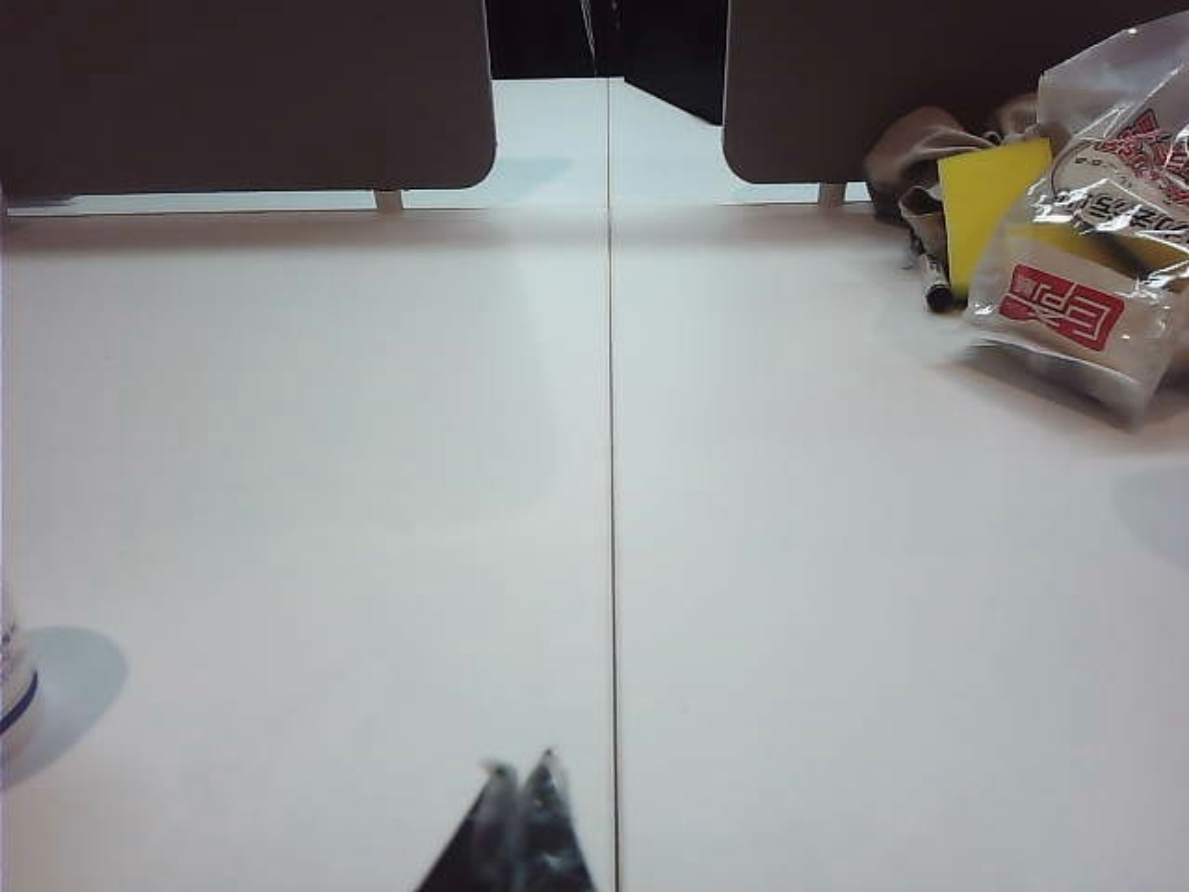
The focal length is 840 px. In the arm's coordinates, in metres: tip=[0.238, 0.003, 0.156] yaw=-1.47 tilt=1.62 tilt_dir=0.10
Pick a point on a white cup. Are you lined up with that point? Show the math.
White cup: at (12, 679)
Going straight down, the gripper lands: below the image
Error right in the image ≈ -0.189 m
Error up in the image ≈ 0.133 m
Image right, in the arm's axes = (cos(yaw), sin(yaw)) = (cos(-1.47), sin(-1.47)) = (0.101, -0.995)
Image up, in the arm's axes = (-sin(yaw), cos(yaw)) = (0.995, 0.101)
Move = error right × image right + error up × image up = -0.189 × (0.101, -0.995) + 0.133 × (0.995, 0.101) = (0.113, 0.201) m
New position = tip + move = (0.238, 0.003) + (0.113, 0.201) = (0.351, 0.204) m
Distance to move = √(0.113² + 0.201²) = 0.231 m
Lined up (within 0.02 m)? 0.231 ≥ 0.02, so no
